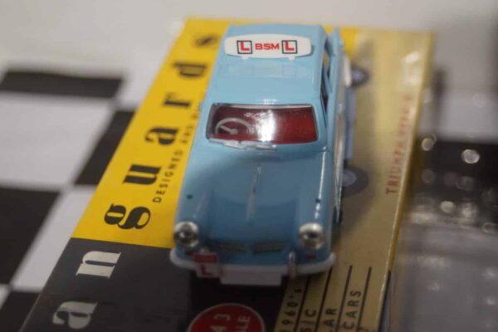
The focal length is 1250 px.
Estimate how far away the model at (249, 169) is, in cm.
29.7
